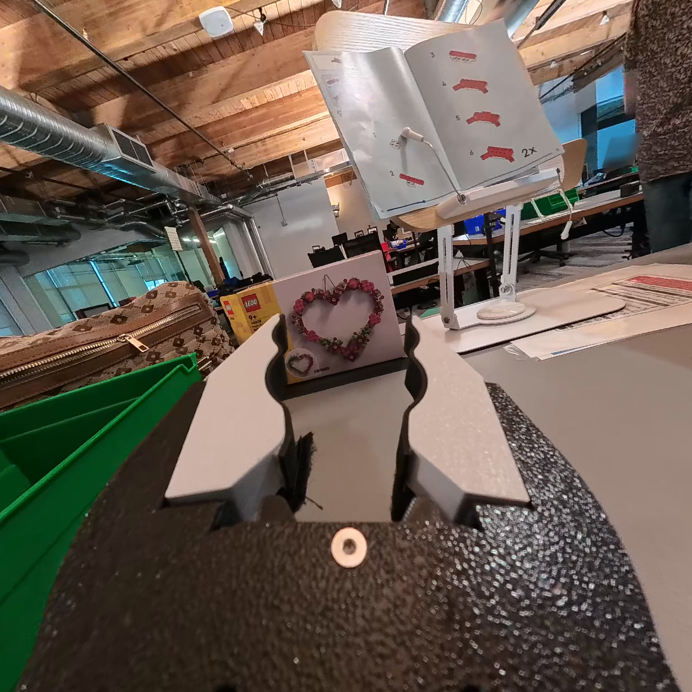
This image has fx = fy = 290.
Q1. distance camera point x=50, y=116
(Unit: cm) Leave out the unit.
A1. 259.9

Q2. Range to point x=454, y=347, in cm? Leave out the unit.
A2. 36.0

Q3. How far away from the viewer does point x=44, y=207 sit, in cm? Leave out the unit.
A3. 479.8

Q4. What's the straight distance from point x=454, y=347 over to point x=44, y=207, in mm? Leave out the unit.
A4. 7146

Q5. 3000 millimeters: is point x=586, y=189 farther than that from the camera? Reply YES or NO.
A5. YES

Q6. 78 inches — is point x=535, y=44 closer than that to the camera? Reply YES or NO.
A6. NO

